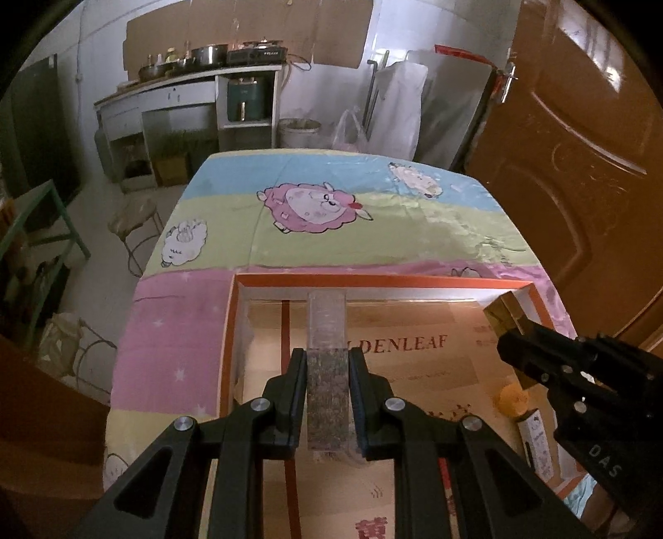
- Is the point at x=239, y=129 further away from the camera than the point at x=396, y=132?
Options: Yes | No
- Yes
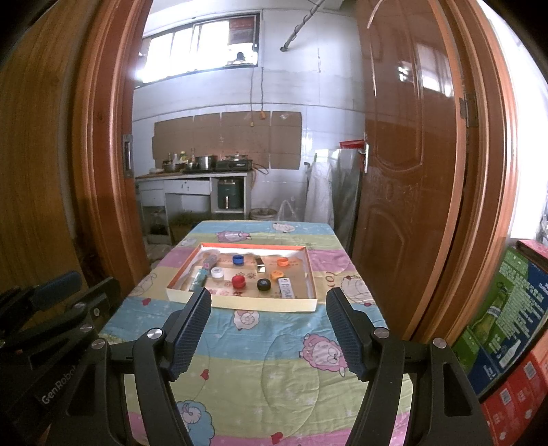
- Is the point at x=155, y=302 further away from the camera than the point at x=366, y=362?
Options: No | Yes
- Yes
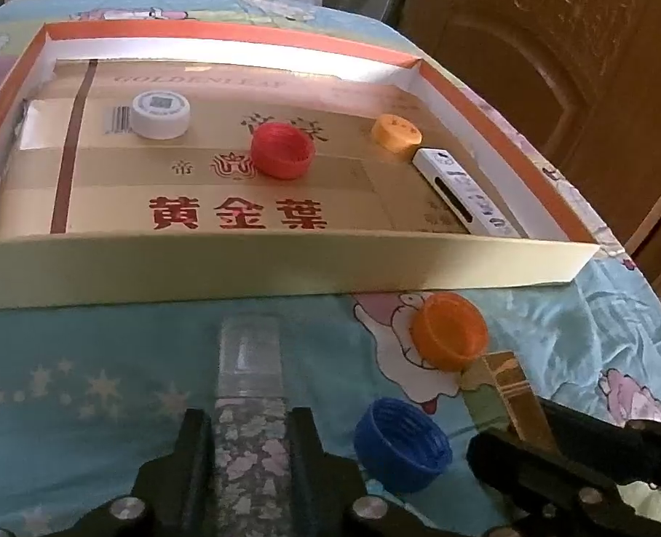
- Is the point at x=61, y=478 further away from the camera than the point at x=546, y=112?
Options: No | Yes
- No
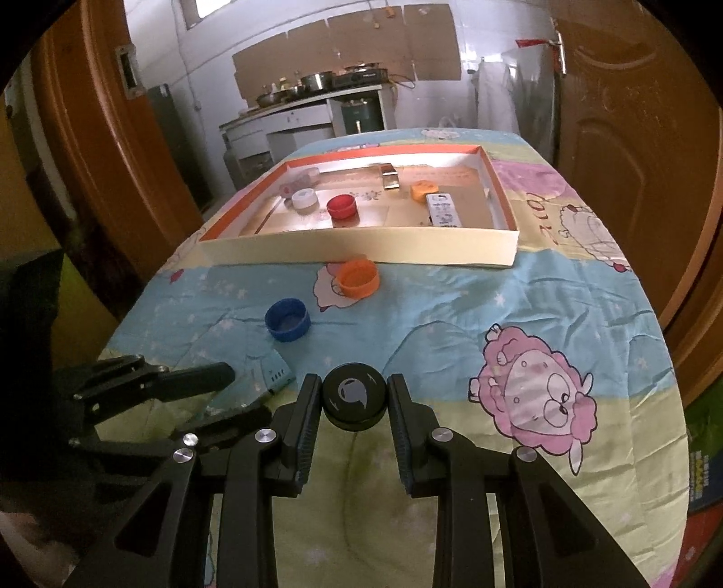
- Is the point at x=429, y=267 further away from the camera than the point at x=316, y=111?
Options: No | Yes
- No
